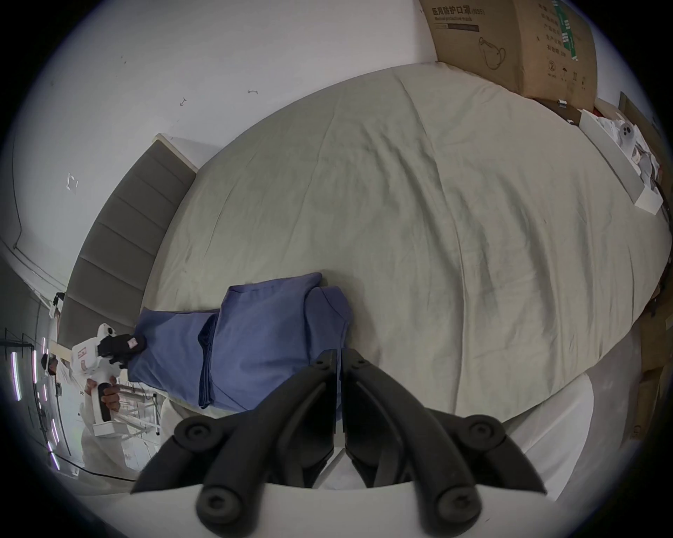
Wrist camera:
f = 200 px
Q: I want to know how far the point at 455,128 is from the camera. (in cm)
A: Roughly 26.3 centimeters.
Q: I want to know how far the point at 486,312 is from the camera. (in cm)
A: Roughly 15.2 centimeters.
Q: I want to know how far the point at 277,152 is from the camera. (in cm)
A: Roughly 46.6 centimeters.
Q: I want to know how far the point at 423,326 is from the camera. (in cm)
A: Roughly 17.3 centimeters.
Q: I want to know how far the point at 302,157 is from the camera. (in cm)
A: Roughly 39.4 centimeters.
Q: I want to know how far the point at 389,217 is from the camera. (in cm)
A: Roughly 23.9 centimeters.
